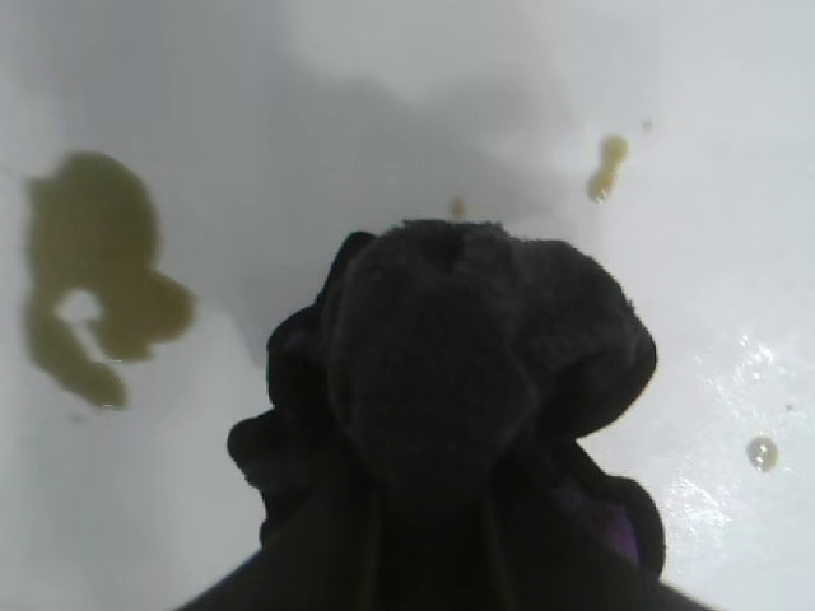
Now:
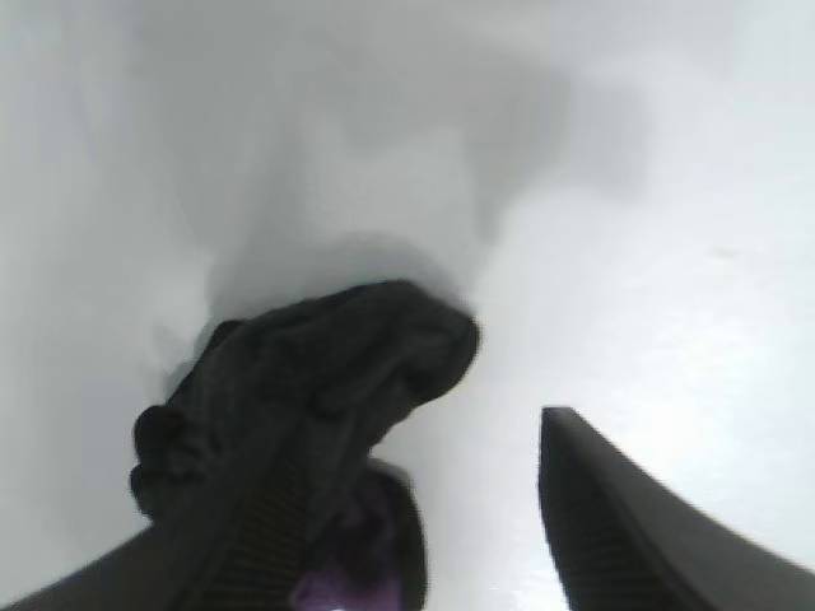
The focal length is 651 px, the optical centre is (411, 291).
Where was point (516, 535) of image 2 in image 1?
hidden
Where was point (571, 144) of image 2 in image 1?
[461, 57]
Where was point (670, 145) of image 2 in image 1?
[556, 41]
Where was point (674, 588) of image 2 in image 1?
on the gripper
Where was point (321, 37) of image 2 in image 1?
out of view
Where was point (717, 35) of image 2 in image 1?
out of view
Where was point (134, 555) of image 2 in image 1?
on the gripper
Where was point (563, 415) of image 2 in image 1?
on the gripper
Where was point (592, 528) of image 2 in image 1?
on the gripper
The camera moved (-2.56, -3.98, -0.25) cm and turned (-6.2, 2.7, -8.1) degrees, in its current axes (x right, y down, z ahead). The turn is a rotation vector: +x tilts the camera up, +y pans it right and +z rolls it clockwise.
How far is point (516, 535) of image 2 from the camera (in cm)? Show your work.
Match in image 1: hidden, so can't triangulate
Estimated depth ≈ 20.6 cm
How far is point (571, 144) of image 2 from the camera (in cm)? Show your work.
Match in image 1: (461, 57)
Lens distortion: small
Without the rotation = (461, 57) rotated by (6.2, -2.7, 8.1) degrees = (471, -17)
Shift in y = -17 - 144 = -161 px
Pixels from centre = -17 - 291 = -308 px
Depth = (focal length · move down - pixels from centre · move ahead) / shift = (651 · (-3.98) - (-308) · (-0.25)) / (-161) = (-2590.98 - 77) / (-161) = -2667.98 / (-161) = 16.6 cm
